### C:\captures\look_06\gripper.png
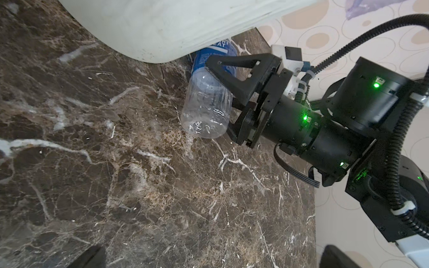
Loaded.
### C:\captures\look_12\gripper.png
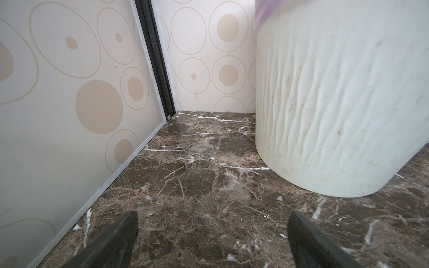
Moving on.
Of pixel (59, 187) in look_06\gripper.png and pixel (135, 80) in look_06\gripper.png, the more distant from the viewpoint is pixel (135, 80) in look_06\gripper.png.
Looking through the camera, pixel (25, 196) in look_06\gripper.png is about 0.16 m away.
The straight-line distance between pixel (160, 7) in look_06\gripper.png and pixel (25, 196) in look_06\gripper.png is 0.17 m.
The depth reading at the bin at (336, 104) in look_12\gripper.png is 0.15 m.
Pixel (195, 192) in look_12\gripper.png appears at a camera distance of 0.25 m.
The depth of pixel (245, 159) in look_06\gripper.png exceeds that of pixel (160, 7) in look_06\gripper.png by 0.25 m.
